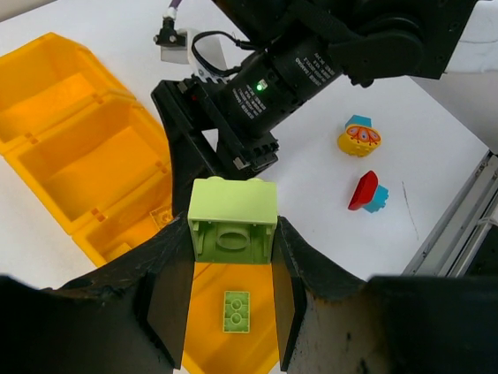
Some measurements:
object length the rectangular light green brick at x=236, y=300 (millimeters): 46
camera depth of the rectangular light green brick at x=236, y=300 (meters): 0.423
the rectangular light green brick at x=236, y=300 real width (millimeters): 31
